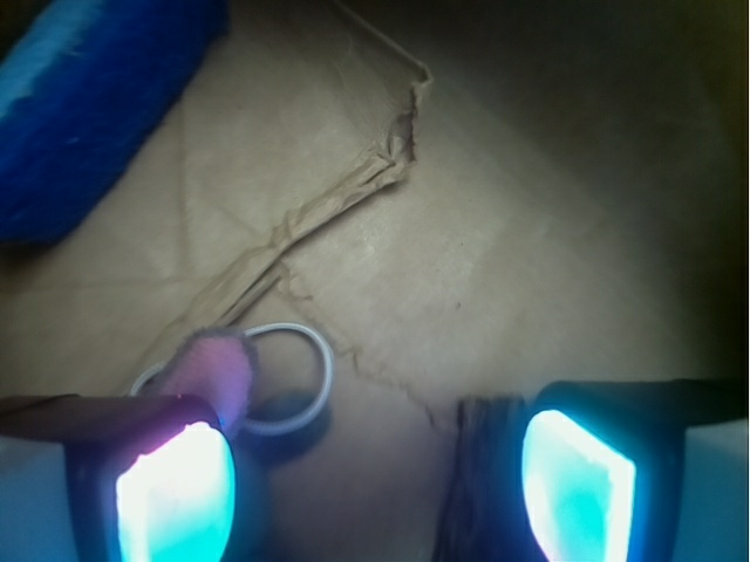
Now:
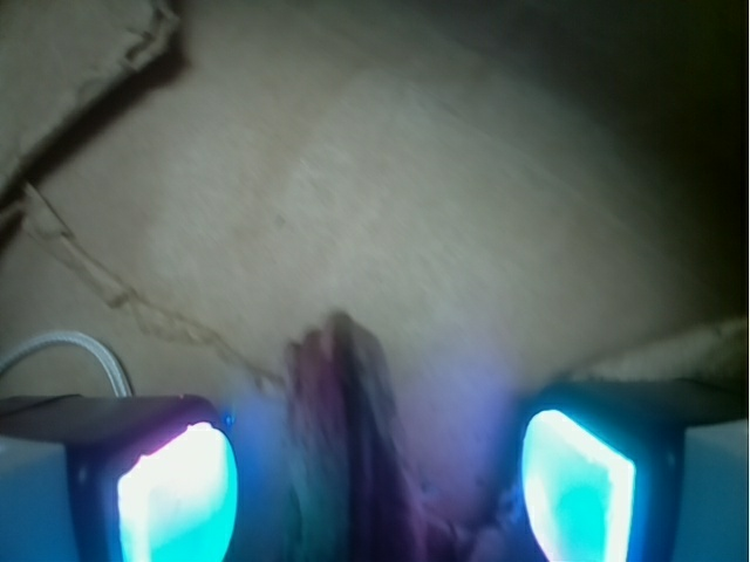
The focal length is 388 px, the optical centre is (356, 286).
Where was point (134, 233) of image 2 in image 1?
[358, 302]
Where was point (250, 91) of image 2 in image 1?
[443, 206]
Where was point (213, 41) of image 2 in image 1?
[419, 160]
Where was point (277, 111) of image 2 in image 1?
[461, 224]
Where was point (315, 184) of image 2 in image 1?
[483, 282]
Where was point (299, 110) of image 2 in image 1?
[476, 225]
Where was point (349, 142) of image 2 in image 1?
[507, 253]
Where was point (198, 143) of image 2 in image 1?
[406, 240]
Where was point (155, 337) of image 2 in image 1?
[370, 379]
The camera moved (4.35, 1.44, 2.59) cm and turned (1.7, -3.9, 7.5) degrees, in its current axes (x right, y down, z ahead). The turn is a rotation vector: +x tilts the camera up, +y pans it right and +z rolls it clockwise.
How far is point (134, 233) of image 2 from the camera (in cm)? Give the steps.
Match in image 1: (358, 302)
Lens distortion: small
With the camera's turn undone = (358, 302) rotated by (-1.7, 3.9, -7.5) degrees = (387, 311)
Disparity in x = 387 − 134 = 253 px
Pixels from centre = 387 − 356 = 31 px
Depth = (focal length × move right − pixels from centre × move ahead) / disparity = (388 × 4.35 − 31 × 2.59) / 253 = (1687.8 − 80.29) / 253 = 1607.51 / 253 = 6.4 cm
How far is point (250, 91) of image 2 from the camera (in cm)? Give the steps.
Match in image 1: (443, 206)
Lens distortion: small
With the camera's turn undone = (443, 206) rotated by (-1.7, 3.9, -7.5) degrees = (460, 204)
Disparity in x = 460 − 250 = 210 px
Pixels from centre = 460 − 356 = 104 px
Depth = (focal length × move right − pixels from centre × move ahead) / disparity = (388 × 4.35 − 104 × 2.59) / 210 = (1687.8 − 269.36) / 210 = 1418.44 / 210 = 6.8 cm
